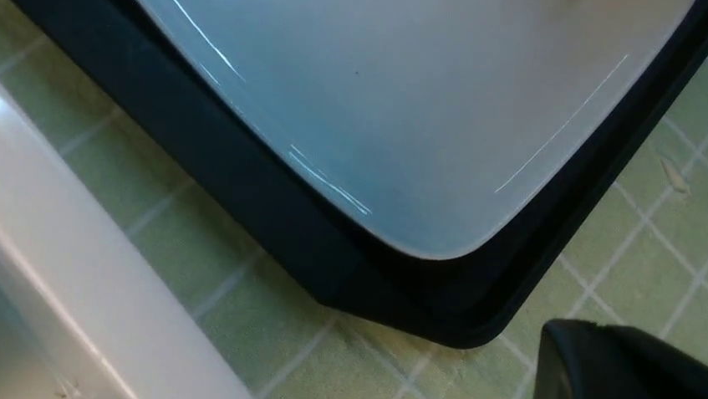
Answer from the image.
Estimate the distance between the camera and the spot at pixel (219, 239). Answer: about 11.6 in
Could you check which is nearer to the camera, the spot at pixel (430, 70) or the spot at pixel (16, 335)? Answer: the spot at pixel (16, 335)
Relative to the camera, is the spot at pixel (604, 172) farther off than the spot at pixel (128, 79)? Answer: yep
